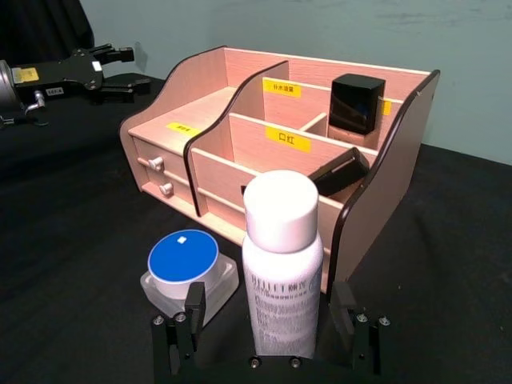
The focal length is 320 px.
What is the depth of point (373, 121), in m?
0.260
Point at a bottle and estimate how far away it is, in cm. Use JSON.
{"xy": [282, 256], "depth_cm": 14.9}
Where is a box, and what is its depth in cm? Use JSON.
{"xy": [384, 183], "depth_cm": 26.0}
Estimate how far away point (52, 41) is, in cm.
86.6
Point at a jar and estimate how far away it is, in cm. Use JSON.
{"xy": [185, 261], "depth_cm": 23.4}
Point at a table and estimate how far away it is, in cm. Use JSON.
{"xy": [79, 241], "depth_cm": 33.8}
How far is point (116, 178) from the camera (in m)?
0.436
